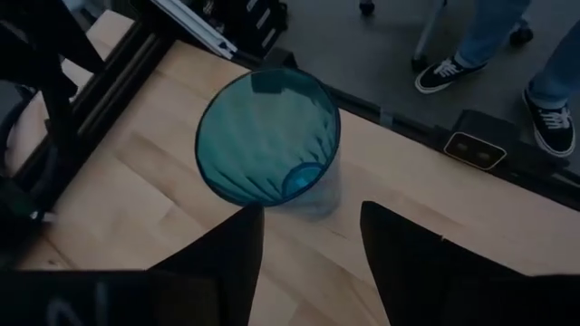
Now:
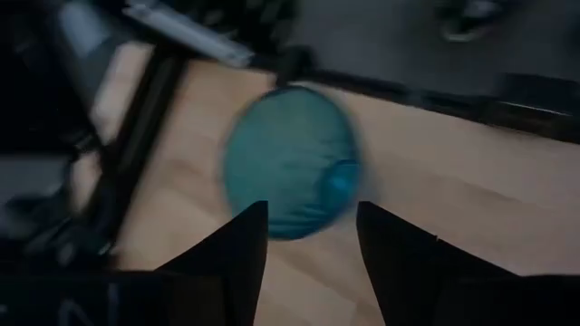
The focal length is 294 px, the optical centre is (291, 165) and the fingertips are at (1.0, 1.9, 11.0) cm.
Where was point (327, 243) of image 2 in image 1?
[280, 239]
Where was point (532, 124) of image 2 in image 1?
[480, 158]
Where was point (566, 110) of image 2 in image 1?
[511, 150]
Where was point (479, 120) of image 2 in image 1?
[435, 148]
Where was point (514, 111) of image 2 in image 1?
[467, 143]
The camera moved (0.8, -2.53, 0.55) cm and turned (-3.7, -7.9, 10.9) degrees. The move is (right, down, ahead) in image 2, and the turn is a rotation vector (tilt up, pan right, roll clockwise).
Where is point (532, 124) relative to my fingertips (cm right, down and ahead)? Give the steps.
Match in image 1: (480, 158)
Lens distortion: small
Corrected for the turn = (480, 158) rotated by (3.7, 7.9, -10.9) degrees = (538, 93)
Shift in y = 93 − 124 = -31 px
Pixels from centre = 93 − 165 = -72 px
Depth = (focal length × move down − pixels from centre × move ahead) ÷ shift = (294 × (-2.53) − (-72) × 0.55) ÷ (-31) = (-743.82 − (-39.6)) ÷ (-31) = -704.22 ÷ (-31) = 22.7 cm
Right of the camera ≈ 18.8 cm
Down from the camera ≈ -3.2 cm
Offset = (right, down, depth) − fingertips = (18.8, -3.2, 22.7) − (1.0, 1.9, 11.0) = (17.8, -5.1, 11.7) cm
Between the fingers? no
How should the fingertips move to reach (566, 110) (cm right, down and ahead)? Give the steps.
Match in image 1: (511, 150)
Lens distortion: small
Corrected for the turn = (511, 150) rotated by (3.7, 7.9, -10.9) degrees = (575, 77)
Shift in y = 77 − 110 = -33 px
Pixels from centre = 77 − 165 = -88 px
Depth = (focal length × move down − pixels from centre × move ahead) ÷ shift = (294 × (-2.53) − (-88) × 0.55) ÷ (-33) = (-743.82 − (-48.4)) ÷ (-33) = -695.42 ÷ (-33) = 21.1 cm
Right of the camera ≈ 20.0 cm
Down from the camera ≈ -4.0 cm
Offset = (right, down, depth) − fingertips = (20.0, -4.0, 21.1) − (1.0, 1.9, 11.0) = (19.0, -5.9, 10.1) cm
Between the fingers? no
